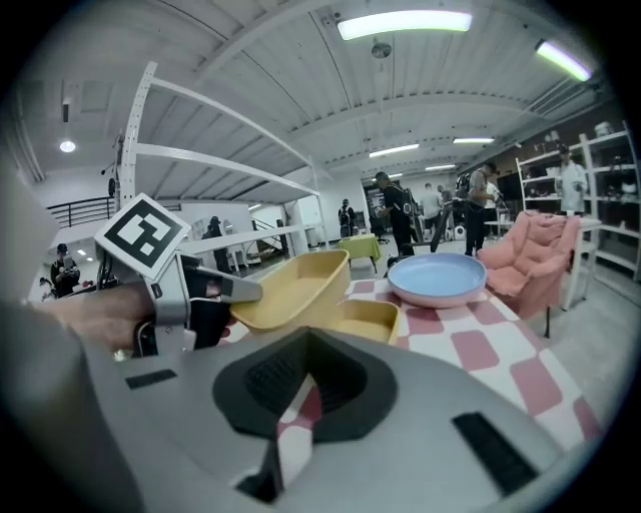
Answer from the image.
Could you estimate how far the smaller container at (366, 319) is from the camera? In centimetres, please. 27.8 cm
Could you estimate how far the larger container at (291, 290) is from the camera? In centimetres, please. 25.1 cm
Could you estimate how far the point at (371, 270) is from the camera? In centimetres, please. 272.1 cm
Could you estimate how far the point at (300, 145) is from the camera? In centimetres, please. 284.3 cm
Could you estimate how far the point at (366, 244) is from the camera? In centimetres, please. 248.8 cm
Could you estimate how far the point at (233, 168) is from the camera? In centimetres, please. 73.9 cm
